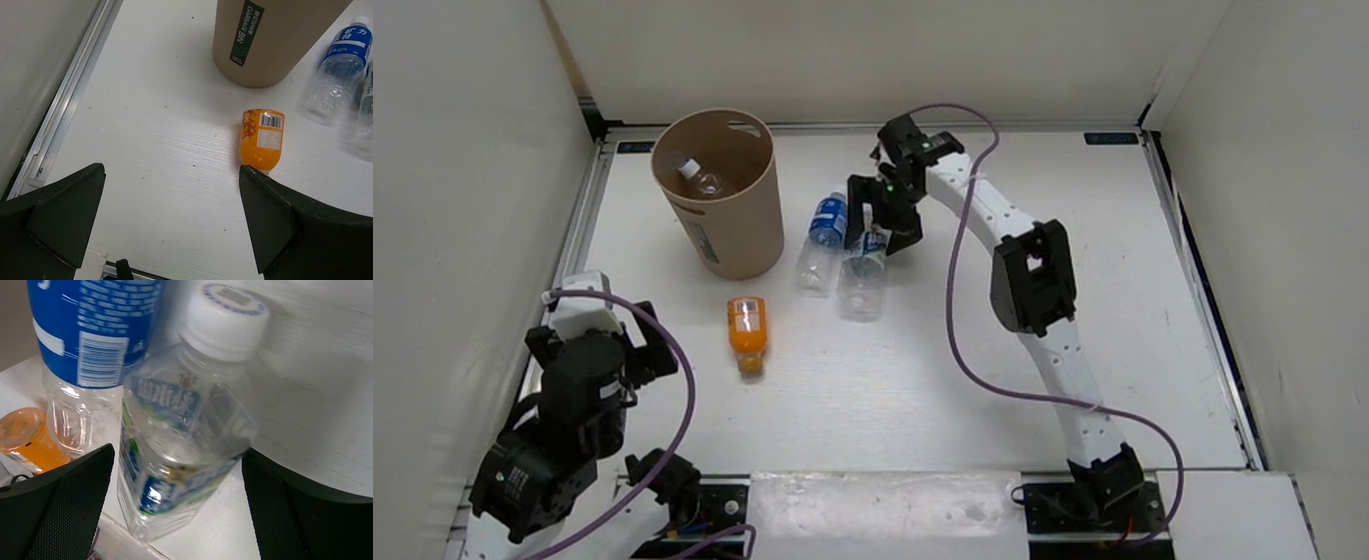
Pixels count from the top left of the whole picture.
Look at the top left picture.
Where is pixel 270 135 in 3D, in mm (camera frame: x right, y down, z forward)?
(121, -6, 352)

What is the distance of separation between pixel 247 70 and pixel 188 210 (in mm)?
245

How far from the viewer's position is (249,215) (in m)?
0.129

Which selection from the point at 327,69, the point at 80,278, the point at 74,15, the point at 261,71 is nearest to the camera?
the point at 80,278

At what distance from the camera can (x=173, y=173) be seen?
398 millimetres

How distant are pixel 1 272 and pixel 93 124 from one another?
0.376 meters

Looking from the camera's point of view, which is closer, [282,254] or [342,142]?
[282,254]

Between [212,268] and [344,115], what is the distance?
13.79 inches

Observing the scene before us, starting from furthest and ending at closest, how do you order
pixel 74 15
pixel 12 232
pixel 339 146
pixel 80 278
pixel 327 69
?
pixel 74 15 > pixel 327 69 > pixel 339 146 > pixel 80 278 > pixel 12 232

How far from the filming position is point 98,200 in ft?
0.460

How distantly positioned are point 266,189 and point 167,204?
29.7 cm

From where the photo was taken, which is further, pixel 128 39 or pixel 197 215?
pixel 128 39

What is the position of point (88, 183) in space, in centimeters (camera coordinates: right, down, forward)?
(-5.1, 2.3, 12.5)

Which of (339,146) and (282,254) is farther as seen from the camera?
(339,146)

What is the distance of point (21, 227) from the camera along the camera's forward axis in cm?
7.2

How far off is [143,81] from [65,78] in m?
0.169

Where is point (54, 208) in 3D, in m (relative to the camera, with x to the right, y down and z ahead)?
(-0.051, 0.026, 0.091)

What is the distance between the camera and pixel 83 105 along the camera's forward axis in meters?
0.432

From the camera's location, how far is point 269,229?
9.9 cm

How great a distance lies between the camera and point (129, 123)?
42.3 centimetres

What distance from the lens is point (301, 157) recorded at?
1.357 ft

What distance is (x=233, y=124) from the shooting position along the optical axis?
1.406 ft

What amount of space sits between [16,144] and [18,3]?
0.233m
